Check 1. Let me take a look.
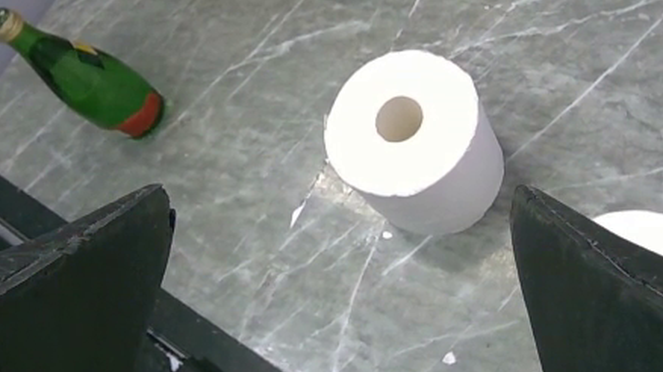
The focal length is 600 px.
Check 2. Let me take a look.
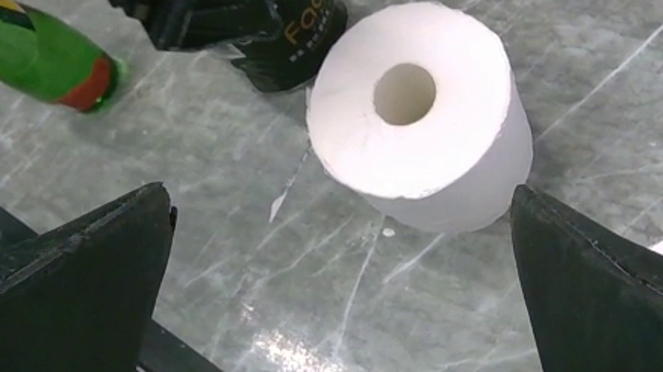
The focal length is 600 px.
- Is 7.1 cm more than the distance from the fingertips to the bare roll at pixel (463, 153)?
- no
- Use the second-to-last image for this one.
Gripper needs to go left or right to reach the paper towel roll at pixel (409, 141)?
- The paper towel roll at pixel (409, 141) is positioned to the gripper's right.
